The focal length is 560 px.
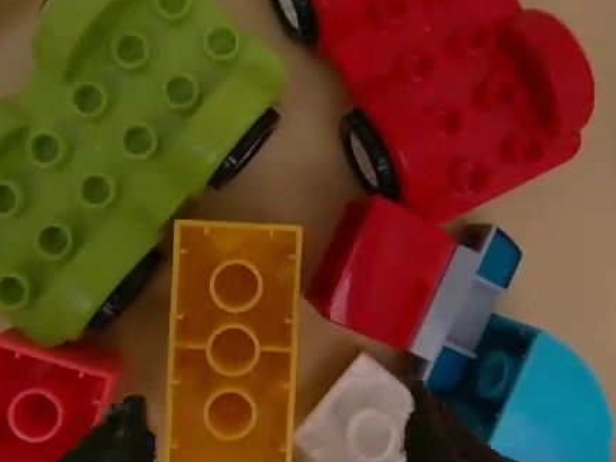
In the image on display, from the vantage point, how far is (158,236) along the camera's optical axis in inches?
5.68

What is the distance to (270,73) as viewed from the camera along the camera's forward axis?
14.8cm

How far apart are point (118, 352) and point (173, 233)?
1.50 inches

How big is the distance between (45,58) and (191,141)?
42mm

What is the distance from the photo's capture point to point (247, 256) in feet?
0.47

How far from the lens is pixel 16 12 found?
0.15 meters

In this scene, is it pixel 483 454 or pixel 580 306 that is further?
pixel 580 306

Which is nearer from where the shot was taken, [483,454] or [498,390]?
[483,454]

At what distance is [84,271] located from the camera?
5.27 inches

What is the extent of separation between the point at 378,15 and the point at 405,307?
0.08 m

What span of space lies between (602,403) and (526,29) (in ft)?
0.32

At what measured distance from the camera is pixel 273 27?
165 millimetres

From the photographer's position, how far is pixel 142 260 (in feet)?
0.47

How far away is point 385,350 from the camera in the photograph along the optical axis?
0.557 ft

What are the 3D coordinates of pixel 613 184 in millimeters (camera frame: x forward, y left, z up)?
(179, -95, 15)

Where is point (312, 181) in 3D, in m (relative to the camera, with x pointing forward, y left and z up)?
(0.167, -0.001, 0.015)

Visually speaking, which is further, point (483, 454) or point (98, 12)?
point (98, 12)

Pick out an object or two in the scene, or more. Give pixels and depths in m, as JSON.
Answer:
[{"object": "pink brick", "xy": [36, 405], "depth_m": 0.140}, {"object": "yellow brick", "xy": [234, 349], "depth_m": 0.141}, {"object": "red block", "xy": [385, 270], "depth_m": 0.143}, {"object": "white brick", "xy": [365, 435], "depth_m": 0.147}]
